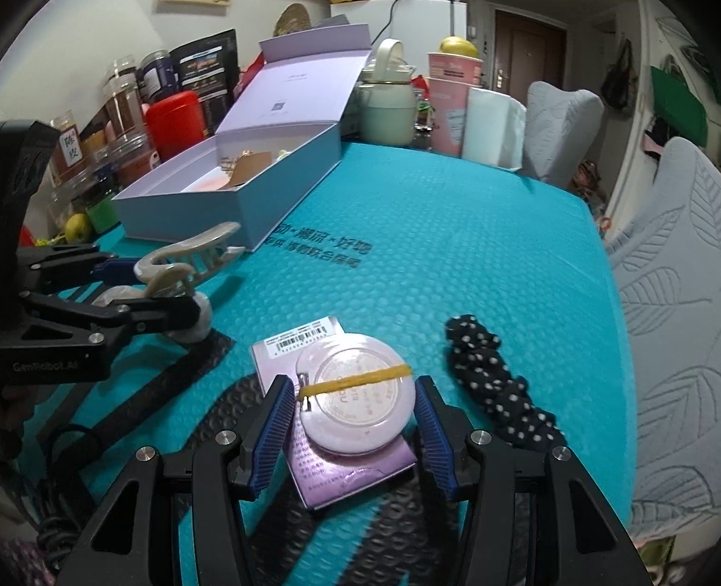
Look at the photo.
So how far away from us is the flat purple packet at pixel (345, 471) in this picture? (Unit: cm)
It's about 9 centimetres away.
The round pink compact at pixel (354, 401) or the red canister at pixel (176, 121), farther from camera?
The red canister is farther.
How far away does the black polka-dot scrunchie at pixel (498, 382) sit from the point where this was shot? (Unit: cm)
About 12 centimetres.
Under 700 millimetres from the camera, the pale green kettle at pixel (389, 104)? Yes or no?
yes
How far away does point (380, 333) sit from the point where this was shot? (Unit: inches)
That's 7 inches.
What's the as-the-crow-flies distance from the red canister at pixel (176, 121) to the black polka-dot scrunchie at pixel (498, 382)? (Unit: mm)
About 523 millimetres.
